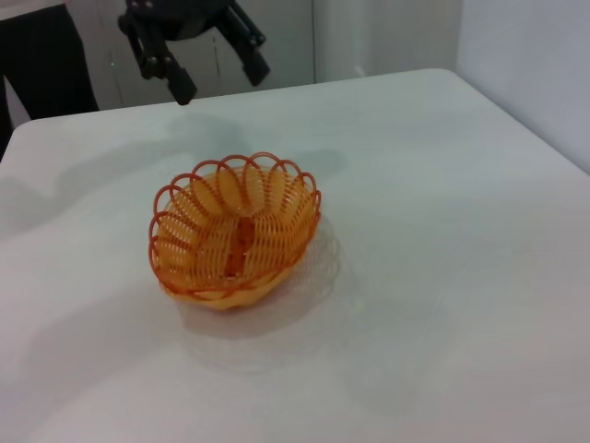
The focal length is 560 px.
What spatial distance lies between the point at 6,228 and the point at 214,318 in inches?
9.55

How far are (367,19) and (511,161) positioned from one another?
72.0cm

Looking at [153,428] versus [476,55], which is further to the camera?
[476,55]

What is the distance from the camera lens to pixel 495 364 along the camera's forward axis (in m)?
0.390

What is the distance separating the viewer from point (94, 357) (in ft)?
1.315

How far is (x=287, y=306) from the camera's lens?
1.436 feet

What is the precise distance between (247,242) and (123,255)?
0.110 m

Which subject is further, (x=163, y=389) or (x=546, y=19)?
(x=546, y=19)

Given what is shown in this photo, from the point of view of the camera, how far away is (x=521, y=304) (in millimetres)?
436

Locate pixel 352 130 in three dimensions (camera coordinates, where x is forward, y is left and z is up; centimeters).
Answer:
(67.9, -6.2, 11.2)

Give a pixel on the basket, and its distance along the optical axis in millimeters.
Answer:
(235, 232), 497 millimeters

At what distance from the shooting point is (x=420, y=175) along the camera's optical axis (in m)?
0.592

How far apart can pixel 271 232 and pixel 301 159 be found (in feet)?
0.526

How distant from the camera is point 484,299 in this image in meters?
0.441

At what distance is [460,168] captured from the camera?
1.978 ft

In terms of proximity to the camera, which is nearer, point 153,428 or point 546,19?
point 153,428

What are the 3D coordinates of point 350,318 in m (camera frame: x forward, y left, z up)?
(0.426, -0.038, -0.073)

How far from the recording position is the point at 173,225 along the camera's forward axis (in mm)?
472
